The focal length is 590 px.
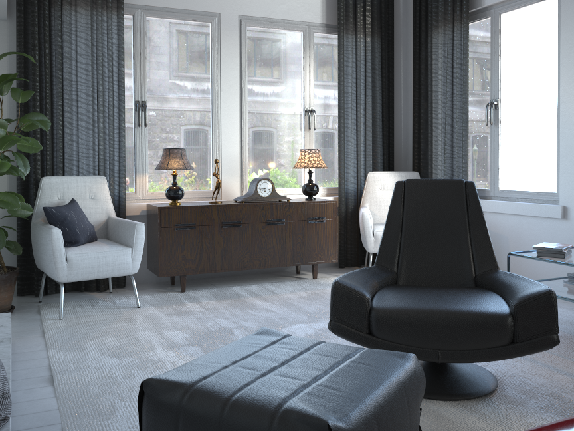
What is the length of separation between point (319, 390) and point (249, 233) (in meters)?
2.91

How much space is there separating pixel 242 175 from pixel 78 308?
1677 mm

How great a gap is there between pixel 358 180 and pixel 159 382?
3.75m

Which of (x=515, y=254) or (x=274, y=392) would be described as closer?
(x=274, y=392)

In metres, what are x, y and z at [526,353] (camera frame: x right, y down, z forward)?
(0.85, 0.48, 2.14)

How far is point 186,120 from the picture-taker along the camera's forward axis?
4.53 m

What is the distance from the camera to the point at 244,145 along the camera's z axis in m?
4.72

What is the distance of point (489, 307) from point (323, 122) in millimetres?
3078

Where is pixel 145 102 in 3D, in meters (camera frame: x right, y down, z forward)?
(-1.06, -0.84, 4.35)

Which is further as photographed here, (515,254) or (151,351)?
(515,254)

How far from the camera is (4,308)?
11.6 ft

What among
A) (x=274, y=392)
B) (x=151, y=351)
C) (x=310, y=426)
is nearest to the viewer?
(x=310, y=426)

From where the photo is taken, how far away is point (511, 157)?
4.38 meters

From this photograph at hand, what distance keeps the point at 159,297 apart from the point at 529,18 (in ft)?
10.6

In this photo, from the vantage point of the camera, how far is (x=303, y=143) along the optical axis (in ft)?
16.2

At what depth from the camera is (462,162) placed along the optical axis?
4599 mm

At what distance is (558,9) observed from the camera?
390cm

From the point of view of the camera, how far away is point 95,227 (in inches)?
158

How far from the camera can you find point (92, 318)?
136 inches

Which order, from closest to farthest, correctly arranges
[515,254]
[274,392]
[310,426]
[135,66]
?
[310,426]
[274,392]
[515,254]
[135,66]

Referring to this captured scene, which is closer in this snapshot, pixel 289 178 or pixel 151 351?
pixel 151 351

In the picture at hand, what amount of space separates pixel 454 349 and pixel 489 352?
121 mm

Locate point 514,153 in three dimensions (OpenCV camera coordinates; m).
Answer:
(1.67, -0.45, 4.35)
